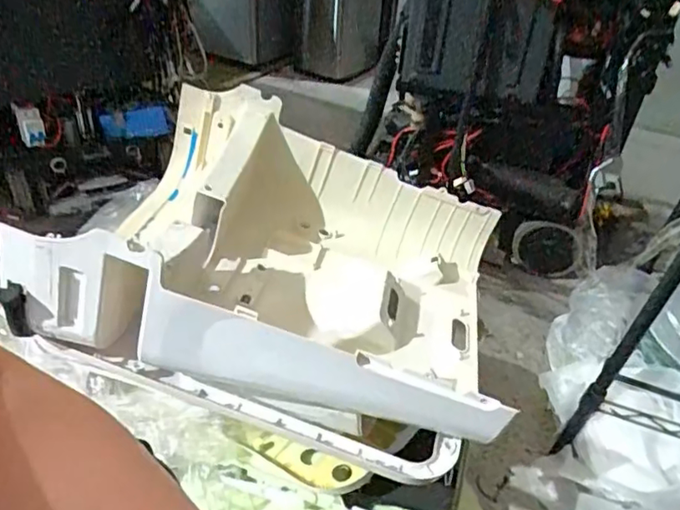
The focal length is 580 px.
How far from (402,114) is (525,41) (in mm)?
327

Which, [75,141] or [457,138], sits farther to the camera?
[75,141]

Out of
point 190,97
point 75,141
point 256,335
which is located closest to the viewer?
point 256,335

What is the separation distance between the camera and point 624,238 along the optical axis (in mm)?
1346

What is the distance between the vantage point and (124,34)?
116.9cm

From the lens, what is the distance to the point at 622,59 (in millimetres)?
997

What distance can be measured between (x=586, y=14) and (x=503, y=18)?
13.3 centimetres

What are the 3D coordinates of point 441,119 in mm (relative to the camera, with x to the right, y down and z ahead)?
(203, -272, 1179)

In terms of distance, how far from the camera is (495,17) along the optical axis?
1024 millimetres

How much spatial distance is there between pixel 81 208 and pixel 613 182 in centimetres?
115.4

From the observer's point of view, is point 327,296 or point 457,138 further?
point 457,138

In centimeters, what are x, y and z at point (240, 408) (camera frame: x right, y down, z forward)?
(-11.9, 18.2, 69.1)

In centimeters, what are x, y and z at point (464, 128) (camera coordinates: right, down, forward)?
(24.6, -25.1, 116.9)

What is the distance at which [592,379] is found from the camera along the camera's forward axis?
86.3cm

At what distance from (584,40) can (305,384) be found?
2.545 ft

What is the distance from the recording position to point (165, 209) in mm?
943

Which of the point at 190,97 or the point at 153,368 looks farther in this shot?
the point at 190,97

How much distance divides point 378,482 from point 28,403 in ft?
2.02

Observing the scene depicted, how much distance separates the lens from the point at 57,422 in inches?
10.40

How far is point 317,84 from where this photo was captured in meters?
1.78

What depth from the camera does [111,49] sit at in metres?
1.23

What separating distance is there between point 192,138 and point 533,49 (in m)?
0.62

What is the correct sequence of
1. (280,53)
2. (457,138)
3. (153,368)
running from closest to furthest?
(153,368) < (457,138) < (280,53)
